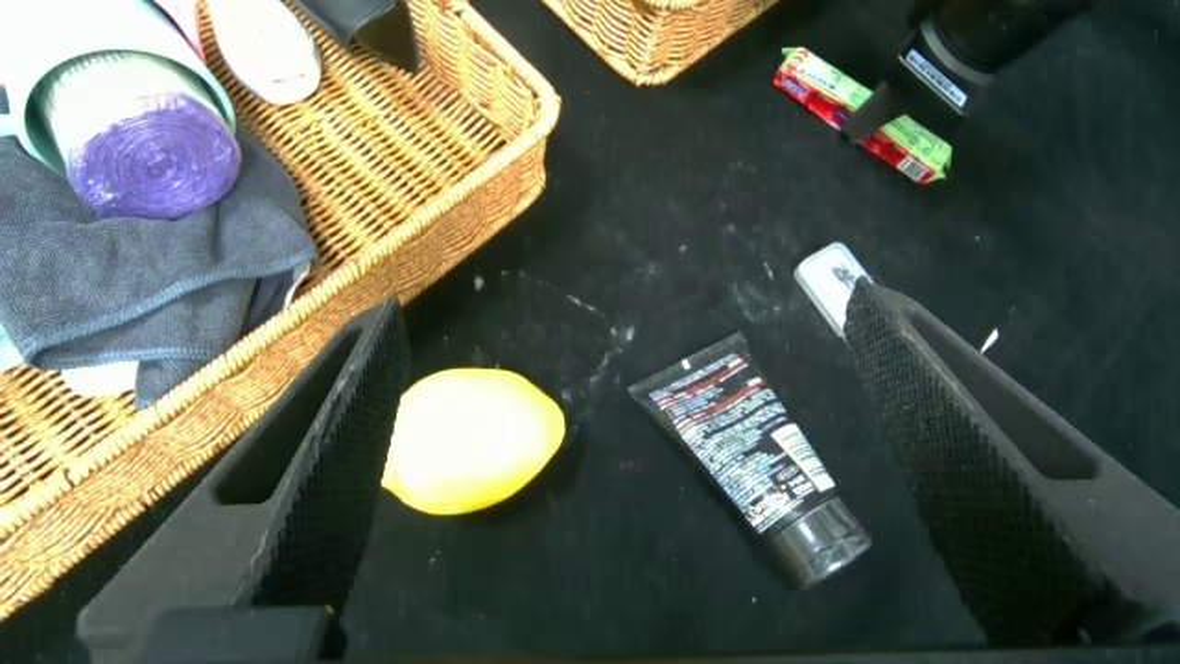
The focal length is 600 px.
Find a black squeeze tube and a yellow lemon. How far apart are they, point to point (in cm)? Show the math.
Black squeeze tube: at (710, 399), depth ~ 32.0 cm
Yellow lemon: at (482, 423), depth ~ 26.1 cm
Gap across the image ~ 11.3 cm
Depth gap = 32.0 - 26.1 = 5.9 cm
Total distance = sqrt(gap across the image**2 + depth gap**2) = sqrt(11.3**2 + 5.9**2) = 12.7 cm
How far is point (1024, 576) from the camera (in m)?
0.074
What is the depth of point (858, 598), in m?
0.308
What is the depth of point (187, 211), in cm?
27.3
